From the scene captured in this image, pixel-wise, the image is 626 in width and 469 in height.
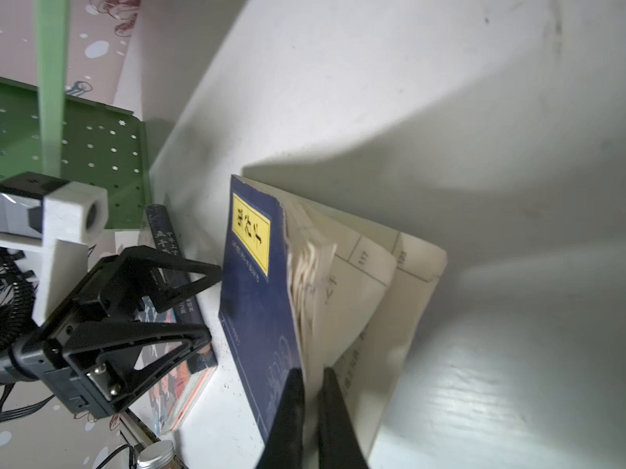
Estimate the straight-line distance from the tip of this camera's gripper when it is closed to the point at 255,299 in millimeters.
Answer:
73

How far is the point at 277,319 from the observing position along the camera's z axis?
13.0 cm

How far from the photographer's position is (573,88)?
84 millimetres

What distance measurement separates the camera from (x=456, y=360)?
0.114 m

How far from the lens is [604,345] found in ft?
0.273

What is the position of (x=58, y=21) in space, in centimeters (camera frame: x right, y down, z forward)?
(-11.8, -9.3, 12.0)

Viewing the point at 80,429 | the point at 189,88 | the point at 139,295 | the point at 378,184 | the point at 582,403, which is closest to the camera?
the point at 582,403

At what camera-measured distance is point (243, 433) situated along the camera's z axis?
0.795 ft

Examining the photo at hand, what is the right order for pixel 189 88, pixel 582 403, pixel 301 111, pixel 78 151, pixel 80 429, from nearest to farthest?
1. pixel 582 403
2. pixel 301 111
3. pixel 189 88
4. pixel 78 151
5. pixel 80 429

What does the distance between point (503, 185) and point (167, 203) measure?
405mm

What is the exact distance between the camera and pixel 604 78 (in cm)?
7.9

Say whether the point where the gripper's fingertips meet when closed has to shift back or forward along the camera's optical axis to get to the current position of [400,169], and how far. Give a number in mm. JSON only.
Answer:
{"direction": "forward", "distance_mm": 29}

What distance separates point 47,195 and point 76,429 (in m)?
0.768

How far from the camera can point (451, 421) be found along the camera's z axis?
0.384 feet

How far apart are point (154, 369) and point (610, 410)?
235 millimetres

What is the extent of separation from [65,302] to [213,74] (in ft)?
0.733

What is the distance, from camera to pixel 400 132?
123 millimetres

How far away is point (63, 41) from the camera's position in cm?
12.9

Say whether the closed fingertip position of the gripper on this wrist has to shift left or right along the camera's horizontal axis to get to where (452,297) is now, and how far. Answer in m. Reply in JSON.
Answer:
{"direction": "right", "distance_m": 0.061}

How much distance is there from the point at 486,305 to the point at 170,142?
40.7 centimetres

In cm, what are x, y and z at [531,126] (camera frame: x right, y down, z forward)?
(7.5, -3.5, 9.1)

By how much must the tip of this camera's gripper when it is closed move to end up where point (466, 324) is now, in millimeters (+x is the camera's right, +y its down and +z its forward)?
(66, -14, 16)

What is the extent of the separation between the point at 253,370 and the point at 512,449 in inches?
4.99

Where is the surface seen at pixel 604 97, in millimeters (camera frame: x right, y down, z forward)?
(87, -39, 79)

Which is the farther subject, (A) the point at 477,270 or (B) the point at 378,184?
(B) the point at 378,184

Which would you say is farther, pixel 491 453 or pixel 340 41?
pixel 340 41
